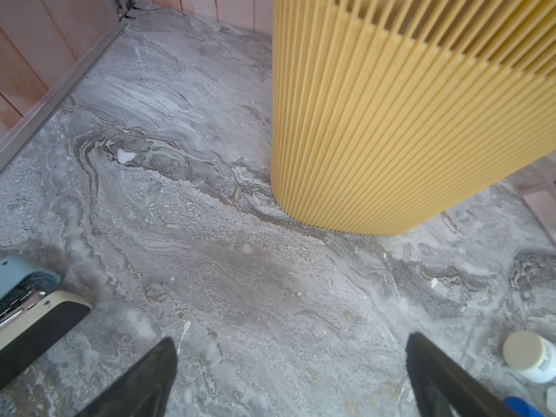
| lens-to-spot at pixel (458, 27) distance | 0.085m |
| farther from camera (the spot at pixel (57, 17) vs the spot at pixel (241, 250)) | The spot at pixel (57, 17) |
| estimated depth of the spot at pixel (149, 299) | 0.224m |
